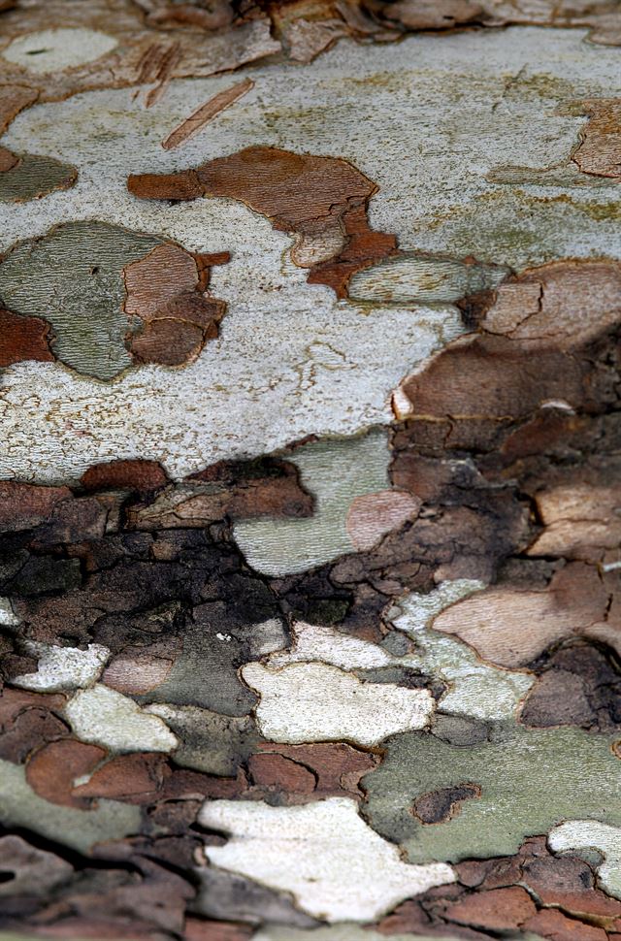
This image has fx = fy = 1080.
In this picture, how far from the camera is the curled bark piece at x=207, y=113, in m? I'd say 0.369 meters.
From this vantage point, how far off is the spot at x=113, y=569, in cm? It's about 35.5 centimeters away.
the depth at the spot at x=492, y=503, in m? 0.334 meters or so.
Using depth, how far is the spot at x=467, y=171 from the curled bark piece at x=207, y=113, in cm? Best guess: 9.2 centimeters.
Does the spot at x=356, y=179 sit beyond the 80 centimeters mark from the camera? no
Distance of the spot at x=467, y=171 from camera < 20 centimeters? no
